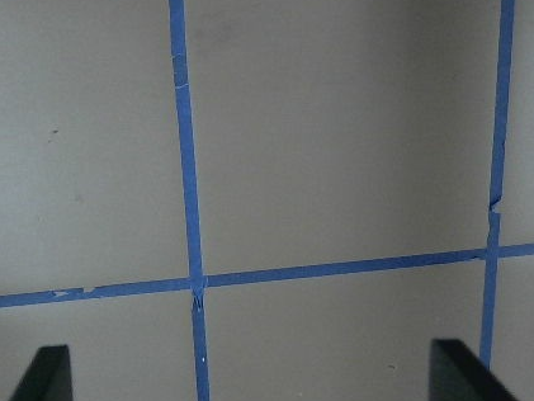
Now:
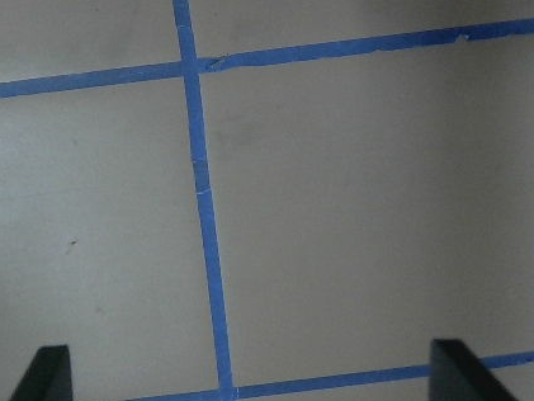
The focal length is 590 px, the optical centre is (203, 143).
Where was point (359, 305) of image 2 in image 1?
[322, 200]
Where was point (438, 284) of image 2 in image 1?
[395, 183]
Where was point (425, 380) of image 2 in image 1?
[379, 273]
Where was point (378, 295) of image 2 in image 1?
[340, 191]
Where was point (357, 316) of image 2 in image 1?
[319, 211]
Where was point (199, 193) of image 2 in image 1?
[177, 87]
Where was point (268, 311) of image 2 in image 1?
[237, 204]
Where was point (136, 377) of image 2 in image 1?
[111, 264]
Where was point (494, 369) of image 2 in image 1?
[442, 266]
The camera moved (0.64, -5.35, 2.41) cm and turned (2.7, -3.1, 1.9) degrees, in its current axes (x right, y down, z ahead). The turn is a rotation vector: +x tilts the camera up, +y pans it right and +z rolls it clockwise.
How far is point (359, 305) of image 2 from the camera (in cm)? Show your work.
Same point in image 1: (322, 200)
Lens distortion: small
With the camera's turn undone = (322, 200) rotated by (-2.7, 3.1, -1.9) degrees = (359, 225)
Shift in y = 225 - 305 = -80 px
Pixels from centre = 225 - 143 = 82 px
Depth = (focal length * move down - pixels from centre * move ahead) / shift = (590 * (-5.35) - 82 * 2.41) / (-80) = (-3156.5 - 197.62) / (-80) = -3354.12 / (-80) = 41.9 cm
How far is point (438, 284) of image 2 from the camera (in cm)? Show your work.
Same point in image 1: (395, 183)
Lens distortion: small
With the camera's turn undone = (395, 183) rotated by (-2.7, 3.1, -1.9) degrees = (434, 205)
Shift in y = 205 - 284 = -79 px
Pixels from centre = 205 - 143 = 62 px
Depth = (focal length * move down - pixels from centre * move ahead) / shift = (590 * (-5.35) - 62 * 2.41) / (-79) = (-3156.5 - 149.42) / (-79) = -3305.92 / (-79) = 41.8 cm
